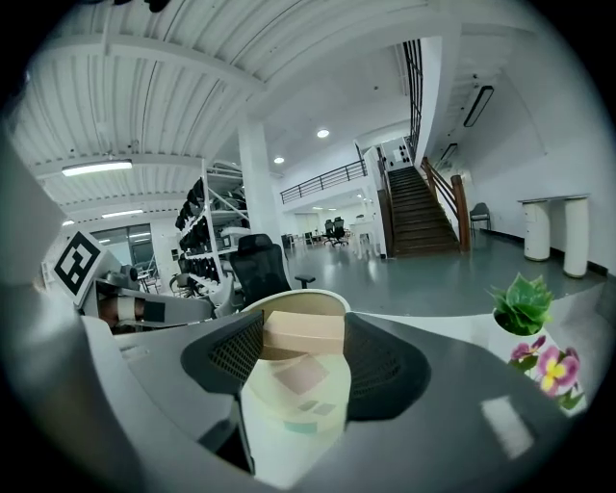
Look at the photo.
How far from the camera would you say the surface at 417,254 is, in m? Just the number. 2.193
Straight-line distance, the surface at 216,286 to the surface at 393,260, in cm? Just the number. 265.7
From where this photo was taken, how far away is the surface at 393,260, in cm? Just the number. 232.8
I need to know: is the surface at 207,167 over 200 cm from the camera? no
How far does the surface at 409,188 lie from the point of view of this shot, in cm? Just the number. 334.3
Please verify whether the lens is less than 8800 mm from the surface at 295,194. yes
